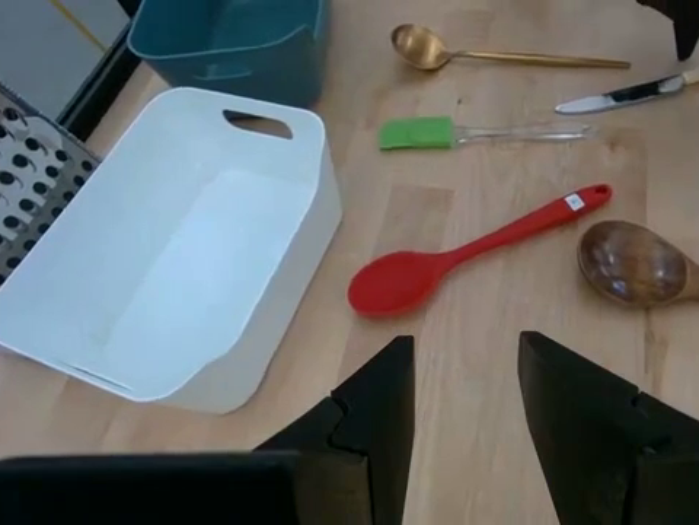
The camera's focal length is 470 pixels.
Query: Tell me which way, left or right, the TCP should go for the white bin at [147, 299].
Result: left
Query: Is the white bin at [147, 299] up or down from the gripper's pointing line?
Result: down
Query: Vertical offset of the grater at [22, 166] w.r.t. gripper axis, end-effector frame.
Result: up: 18mm
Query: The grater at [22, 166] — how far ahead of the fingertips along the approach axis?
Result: 175mm
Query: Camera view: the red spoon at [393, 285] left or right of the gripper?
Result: left
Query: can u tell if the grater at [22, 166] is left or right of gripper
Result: left
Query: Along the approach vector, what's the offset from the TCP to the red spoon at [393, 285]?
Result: 196mm
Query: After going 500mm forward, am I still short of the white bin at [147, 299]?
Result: no
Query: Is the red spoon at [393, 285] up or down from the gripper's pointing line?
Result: down
